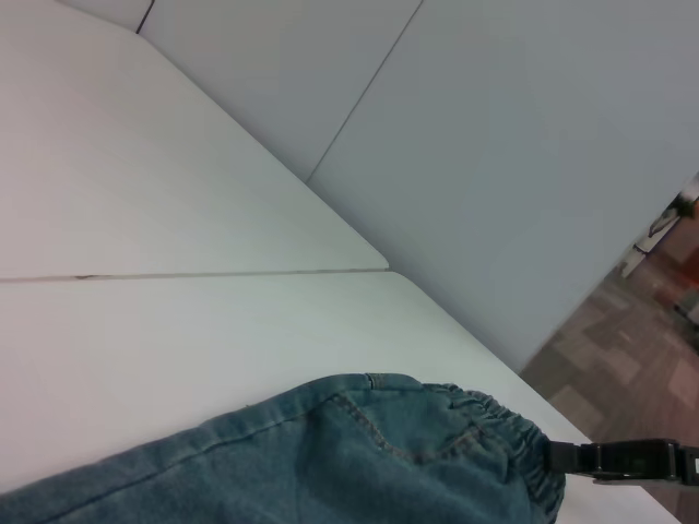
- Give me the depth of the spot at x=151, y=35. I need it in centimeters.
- 108.5 cm
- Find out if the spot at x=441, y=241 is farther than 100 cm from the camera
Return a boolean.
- false
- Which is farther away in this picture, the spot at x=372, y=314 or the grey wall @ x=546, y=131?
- the grey wall @ x=546, y=131
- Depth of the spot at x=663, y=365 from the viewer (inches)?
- 191.3 in
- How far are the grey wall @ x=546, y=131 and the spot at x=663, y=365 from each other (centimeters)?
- 465.2 cm
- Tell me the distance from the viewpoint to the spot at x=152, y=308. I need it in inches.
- 18.1 in
